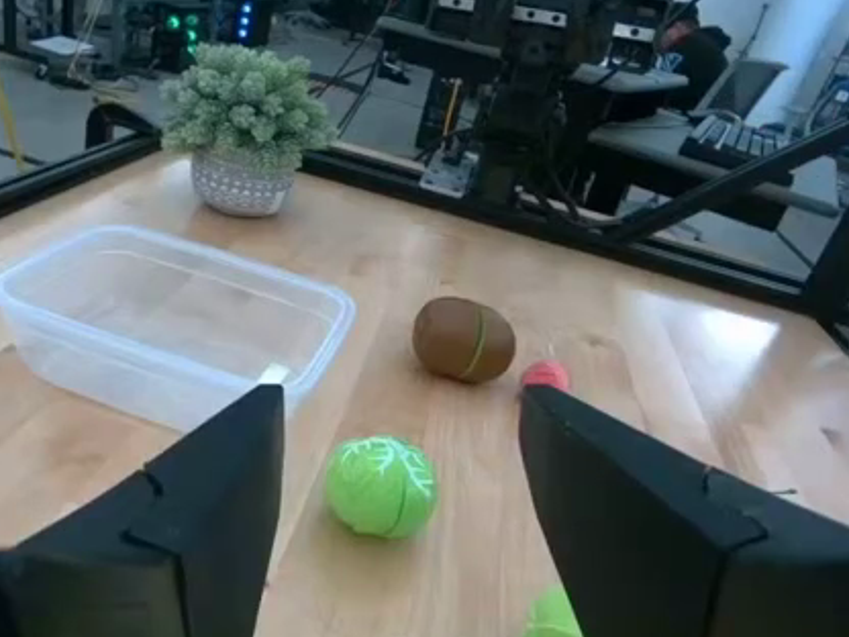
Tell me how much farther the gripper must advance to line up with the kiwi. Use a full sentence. To be level with the kiwi, the gripper must still advance 11.2 inches.
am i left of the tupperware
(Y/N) N
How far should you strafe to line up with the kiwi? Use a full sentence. The sideways correction needed to align the end effector with the kiwi is 2.4 inches right.
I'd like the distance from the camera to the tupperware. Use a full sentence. In this image, the depth of the tupperware is roughly 16.5 inches.
